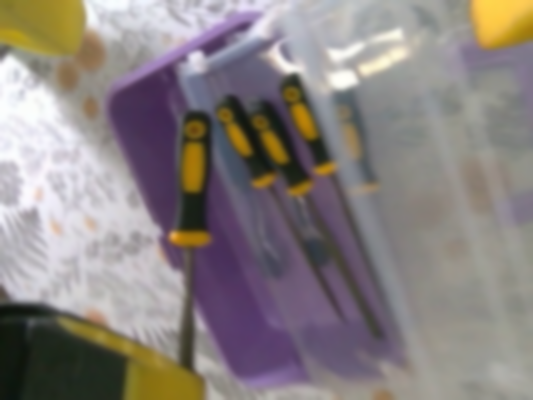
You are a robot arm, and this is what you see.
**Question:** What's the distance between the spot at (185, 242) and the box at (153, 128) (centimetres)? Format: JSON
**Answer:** {"result_cm": 19.1}

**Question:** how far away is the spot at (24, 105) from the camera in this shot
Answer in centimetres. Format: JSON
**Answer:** {"result_cm": 44.3}

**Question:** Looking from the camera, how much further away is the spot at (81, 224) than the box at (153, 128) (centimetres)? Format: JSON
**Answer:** {"result_cm": 13.6}

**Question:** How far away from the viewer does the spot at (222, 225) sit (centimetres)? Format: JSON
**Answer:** {"result_cm": 38.4}

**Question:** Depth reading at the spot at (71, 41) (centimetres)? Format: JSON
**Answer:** {"result_cm": 8.9}

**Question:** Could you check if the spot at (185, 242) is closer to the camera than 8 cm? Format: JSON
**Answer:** {"result": false}

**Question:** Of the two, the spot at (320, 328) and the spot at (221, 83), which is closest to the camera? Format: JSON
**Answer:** {"result": "spot at (221, 83)"}

